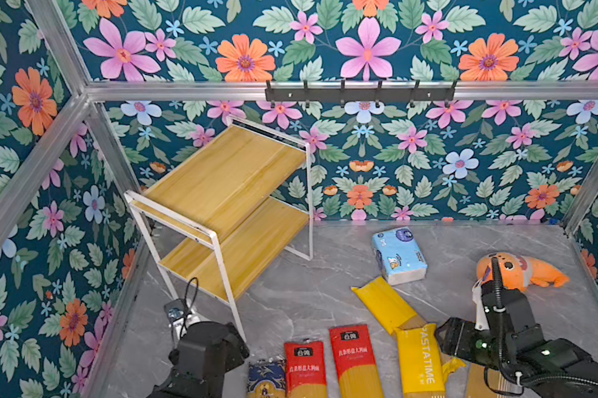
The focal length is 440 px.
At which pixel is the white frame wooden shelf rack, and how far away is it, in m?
(239, 201), 0.815 m
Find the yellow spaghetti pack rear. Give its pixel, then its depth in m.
(396, 313), 1.027 m
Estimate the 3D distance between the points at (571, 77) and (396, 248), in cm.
52.5
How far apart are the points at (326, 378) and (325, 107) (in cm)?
60.0
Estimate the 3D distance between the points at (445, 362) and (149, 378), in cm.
63.4
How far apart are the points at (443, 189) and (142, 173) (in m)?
0.79
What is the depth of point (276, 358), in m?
0.96
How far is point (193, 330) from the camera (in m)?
0.62
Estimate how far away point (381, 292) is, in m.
1.06
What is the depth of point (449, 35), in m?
0.87
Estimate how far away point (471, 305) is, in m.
1.06
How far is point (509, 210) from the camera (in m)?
1.24
